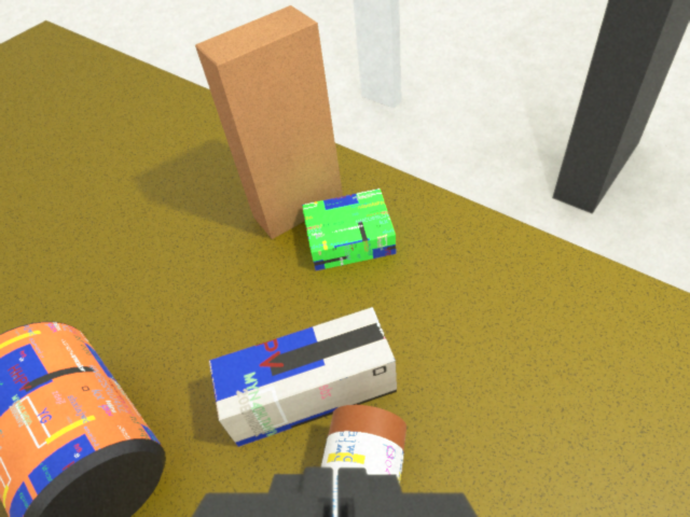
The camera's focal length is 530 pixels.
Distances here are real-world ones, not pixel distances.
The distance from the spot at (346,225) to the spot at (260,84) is 11.9 centimetres.
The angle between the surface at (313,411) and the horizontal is 90°.
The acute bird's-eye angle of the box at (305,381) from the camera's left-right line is 18°.
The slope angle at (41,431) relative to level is 0°.
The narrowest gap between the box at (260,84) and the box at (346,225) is 0.4 centimetres.
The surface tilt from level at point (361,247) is 89°.
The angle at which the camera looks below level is 51°.
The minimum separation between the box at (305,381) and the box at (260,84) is 11.8 centimetres.
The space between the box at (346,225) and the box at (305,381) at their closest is 7.0 centimetres.
